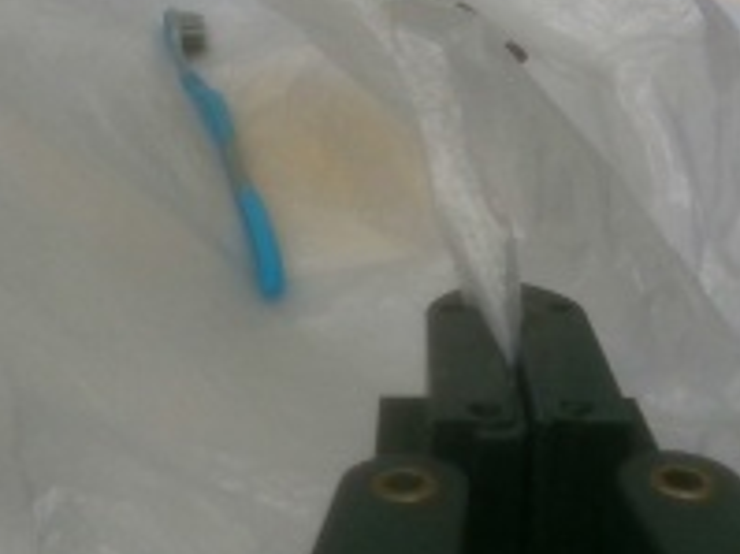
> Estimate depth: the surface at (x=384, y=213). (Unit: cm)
About 26.9 cm
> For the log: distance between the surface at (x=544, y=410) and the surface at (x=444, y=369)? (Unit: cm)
About 1.3 cm
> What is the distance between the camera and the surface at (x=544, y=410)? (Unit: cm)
About 7.9 cm
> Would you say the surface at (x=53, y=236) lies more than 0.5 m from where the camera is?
No
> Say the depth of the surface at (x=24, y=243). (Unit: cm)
About 25.5 cm
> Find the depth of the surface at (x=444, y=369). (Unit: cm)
About 8.8 cm
